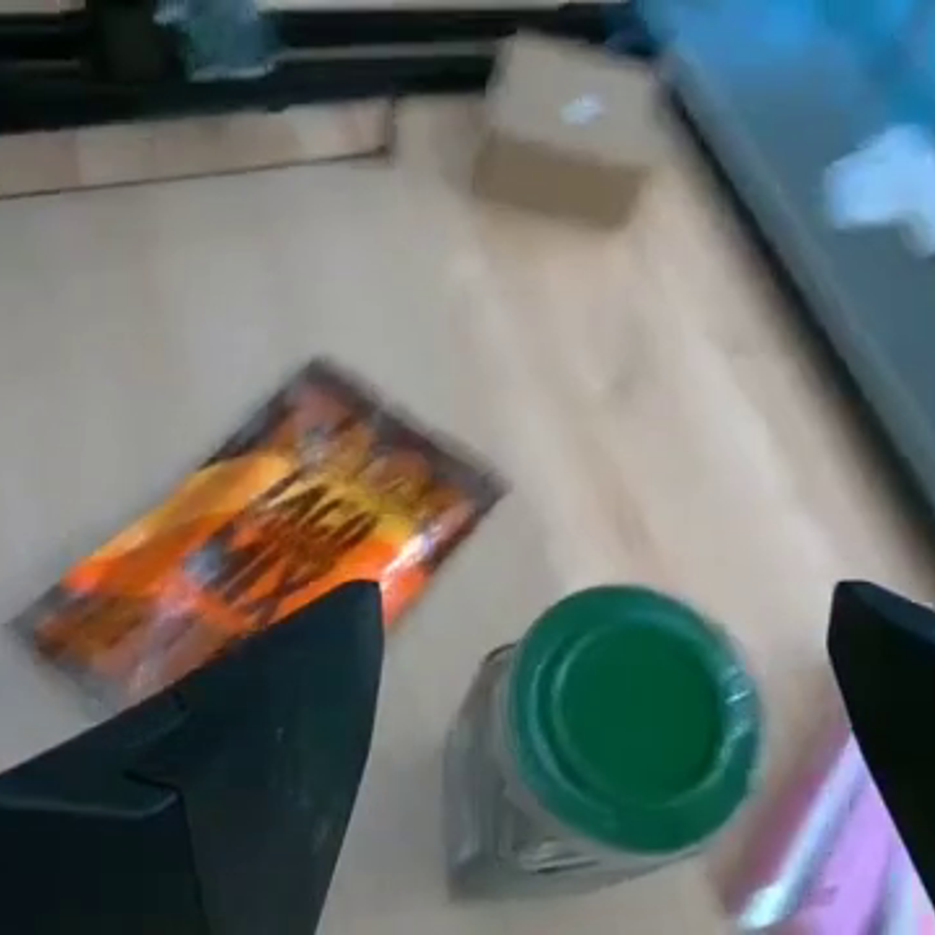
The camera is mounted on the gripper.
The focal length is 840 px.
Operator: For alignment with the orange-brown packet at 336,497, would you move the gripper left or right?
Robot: left
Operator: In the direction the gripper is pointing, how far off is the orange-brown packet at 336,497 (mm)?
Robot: approximately 141 mm
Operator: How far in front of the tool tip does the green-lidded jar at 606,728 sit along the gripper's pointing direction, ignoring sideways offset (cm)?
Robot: approximately 1.1 cm
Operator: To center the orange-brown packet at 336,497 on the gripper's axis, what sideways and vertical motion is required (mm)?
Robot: 70 mm to the left, then 41 mm down
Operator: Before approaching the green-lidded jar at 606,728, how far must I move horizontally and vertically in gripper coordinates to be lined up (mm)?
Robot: 1 mm to the right, then 26 mm down
